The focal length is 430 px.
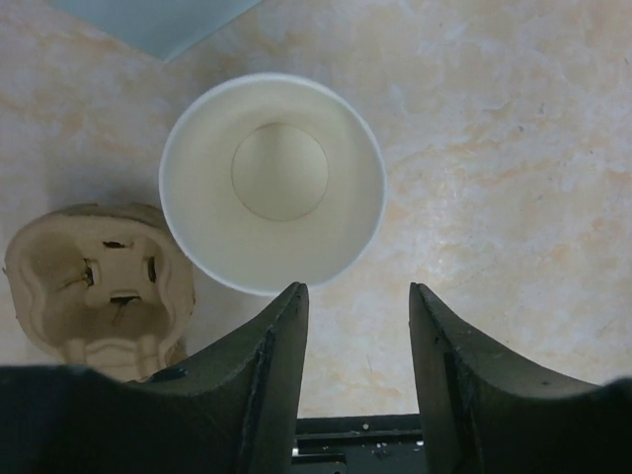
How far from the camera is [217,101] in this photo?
172 millimetres

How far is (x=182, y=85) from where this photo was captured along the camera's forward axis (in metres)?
0.341

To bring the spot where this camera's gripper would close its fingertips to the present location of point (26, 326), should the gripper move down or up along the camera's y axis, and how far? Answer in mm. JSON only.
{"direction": "down", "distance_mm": 40}

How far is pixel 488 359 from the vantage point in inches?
3.08

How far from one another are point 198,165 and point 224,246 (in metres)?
0.040

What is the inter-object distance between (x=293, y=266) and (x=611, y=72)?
359 mm

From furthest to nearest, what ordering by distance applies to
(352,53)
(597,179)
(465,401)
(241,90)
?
1. (597,179)
2. (352,53)
3. (241,90)
4. (465,401)

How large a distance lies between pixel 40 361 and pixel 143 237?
6.41 inches

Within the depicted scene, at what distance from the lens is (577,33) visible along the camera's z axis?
1.152 feet

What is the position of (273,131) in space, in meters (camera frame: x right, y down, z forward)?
(-0.026, -0.066, 0.272)

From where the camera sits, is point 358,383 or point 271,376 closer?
point 271,376

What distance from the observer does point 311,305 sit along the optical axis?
0.395 metres

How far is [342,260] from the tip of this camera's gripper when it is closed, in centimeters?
4.2

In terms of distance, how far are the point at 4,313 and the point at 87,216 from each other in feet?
0.533

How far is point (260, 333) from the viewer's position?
3.90 inches

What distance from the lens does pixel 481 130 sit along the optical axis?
0.366 meters

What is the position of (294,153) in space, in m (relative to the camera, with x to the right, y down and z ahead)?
(-0.013, -0.053, 0.276)

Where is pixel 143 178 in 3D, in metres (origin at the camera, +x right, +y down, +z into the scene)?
(-0.137, -0.047, 0.355)

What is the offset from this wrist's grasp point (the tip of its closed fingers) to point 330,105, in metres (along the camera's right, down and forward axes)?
(-0.008, -0.075, 0.030)

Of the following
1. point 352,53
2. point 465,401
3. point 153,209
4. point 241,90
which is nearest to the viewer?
point 465,401

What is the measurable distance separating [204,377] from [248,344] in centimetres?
2.1

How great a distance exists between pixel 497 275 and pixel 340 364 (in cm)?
17.6

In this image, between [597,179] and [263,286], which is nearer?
[263,286]

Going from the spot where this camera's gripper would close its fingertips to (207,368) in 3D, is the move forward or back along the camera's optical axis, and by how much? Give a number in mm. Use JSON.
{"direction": "back", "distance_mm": 71}

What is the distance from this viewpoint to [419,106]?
0.357 m

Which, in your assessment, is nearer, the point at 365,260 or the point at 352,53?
the point at 352,53

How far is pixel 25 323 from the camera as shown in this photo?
0.298 meters
